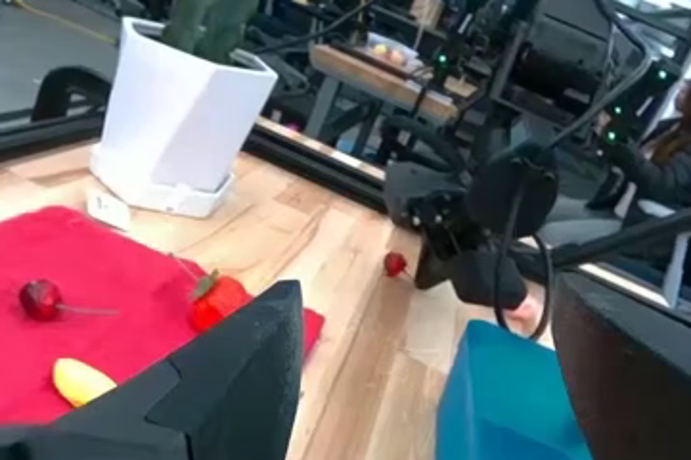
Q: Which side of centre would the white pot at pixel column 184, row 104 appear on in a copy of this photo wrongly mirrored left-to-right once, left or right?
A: right
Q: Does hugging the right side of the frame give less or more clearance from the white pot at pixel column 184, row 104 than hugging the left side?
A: more
